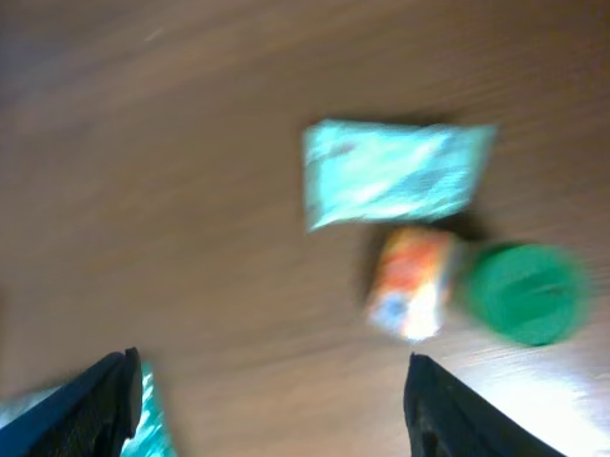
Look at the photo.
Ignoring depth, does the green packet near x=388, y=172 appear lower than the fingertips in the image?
no

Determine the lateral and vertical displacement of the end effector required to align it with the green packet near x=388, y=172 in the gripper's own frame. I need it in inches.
right: 3.9in, then down: 1.0in

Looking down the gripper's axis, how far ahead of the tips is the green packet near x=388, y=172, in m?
0.243m

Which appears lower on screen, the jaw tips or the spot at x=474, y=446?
the spot at x=474, y=446

